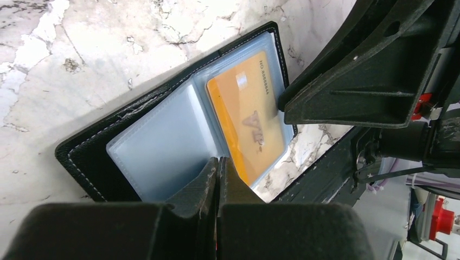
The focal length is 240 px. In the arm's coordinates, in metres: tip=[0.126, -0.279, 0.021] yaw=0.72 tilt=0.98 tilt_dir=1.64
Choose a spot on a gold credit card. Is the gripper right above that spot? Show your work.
Gold credit card: pixel (240, 89)
Spot straight below the gripper: (209, 158)
Offset right in the picture ≈ 0.018 m
Offset up in the picture ≈ 0.047 m
Picture right, in the arm's axes = (cos(yaw), sin(yaw)) = (cos(0.72), sin(0.72)) = (0.752, 0.659)
Picture up, in the arm's axes = (-sin(yaw), cos(yaw)) = (-0.659, 0.752)
Move = offset right * picture right + offset up * picture up = 0.018 * (0.752, 0.659) + 0.047 * (-0.659, 0.752) = (-0.017, 0.047) m
Goal = tip + move = (0.126, -0.279) + (-0.017, 0.047) = (0.109, -0.232) m
Distance to move = sqrt((-0.017)^2 + 0.047^2) = 0.050 m
Lined up (within 0.02 m)? 0.050 >= 0.02, so no
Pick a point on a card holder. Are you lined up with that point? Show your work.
Card holder: pixel (82, 155)
Spot straight below the gripper: (209, 158)
Offset right in the picture ≈ -0.074 m
Offset up in the picture ≈ 0.016 m
Picture right, in the arm's axes = (cos(yaw), sin(yaw)) = (cos(0.72), sin(0.72)) = (0.752, 0.659)
Picture up, in the arm's axes = (-sin(yaw), cos(yaw)) = (-0.659, 0.752)
Move = offset right * picture right + offset up * picture up = -0.074 * (0.752, 0.659) + 0.016 * (-0.659, 0.752) = (-0.066, -0.037) m
Goal = tip + move = (0.126, -0.279) + (-0.066, -0.037) = (0.060, -0.316) m
Distance to move = sqrt((-0.066)^2 + (-0.037)^2) = 0.076 m
Lined up (within 0.02 m)? 0.076 >= 0.02, so no
